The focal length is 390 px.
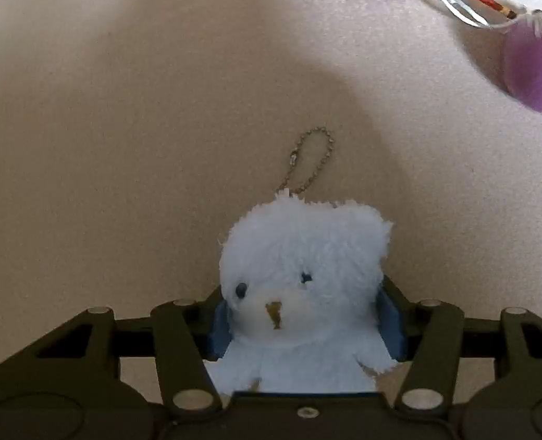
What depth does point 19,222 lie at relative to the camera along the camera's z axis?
0.182 metres

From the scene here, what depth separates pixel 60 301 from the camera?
16.8 cm

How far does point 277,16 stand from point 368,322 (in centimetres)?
13.8

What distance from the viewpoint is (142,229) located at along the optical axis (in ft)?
0.530

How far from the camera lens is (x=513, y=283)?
0.417 ft

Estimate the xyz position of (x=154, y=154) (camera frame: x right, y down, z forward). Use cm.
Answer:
(-5.3, -2.9, 16.6)

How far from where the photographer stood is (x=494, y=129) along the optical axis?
0.134 meters

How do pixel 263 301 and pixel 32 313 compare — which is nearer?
pixel 263 301

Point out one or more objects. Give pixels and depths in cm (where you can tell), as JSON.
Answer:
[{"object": "white plush bear", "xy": [303, 272]}, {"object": "cream cloth", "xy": [124, 89], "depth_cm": 17.6}]

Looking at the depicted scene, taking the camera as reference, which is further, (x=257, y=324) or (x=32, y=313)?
(x=32, y=313)

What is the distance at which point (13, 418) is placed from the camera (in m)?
0.051

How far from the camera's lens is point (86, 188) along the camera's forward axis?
0.566 ft

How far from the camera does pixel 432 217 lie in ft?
0.451

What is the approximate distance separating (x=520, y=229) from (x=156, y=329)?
13.3cm

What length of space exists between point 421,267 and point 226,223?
0.077m

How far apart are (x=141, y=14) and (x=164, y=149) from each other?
0.285ft

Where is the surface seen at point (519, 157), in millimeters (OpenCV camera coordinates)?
(99, -25, 130)
